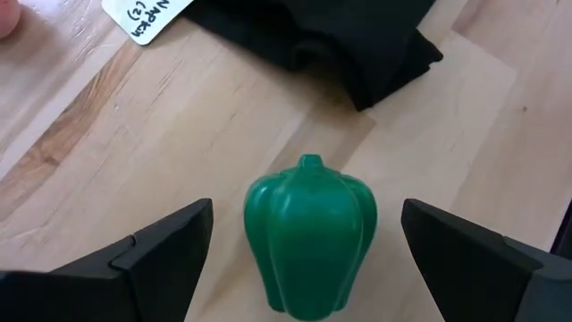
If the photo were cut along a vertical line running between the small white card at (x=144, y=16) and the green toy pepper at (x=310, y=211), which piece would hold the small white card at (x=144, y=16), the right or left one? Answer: Left
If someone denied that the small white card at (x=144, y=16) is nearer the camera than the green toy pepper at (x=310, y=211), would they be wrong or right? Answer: Right
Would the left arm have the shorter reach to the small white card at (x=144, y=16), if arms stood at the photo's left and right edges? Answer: Yes
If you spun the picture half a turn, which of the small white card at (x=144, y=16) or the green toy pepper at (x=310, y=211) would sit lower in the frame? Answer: The small white card
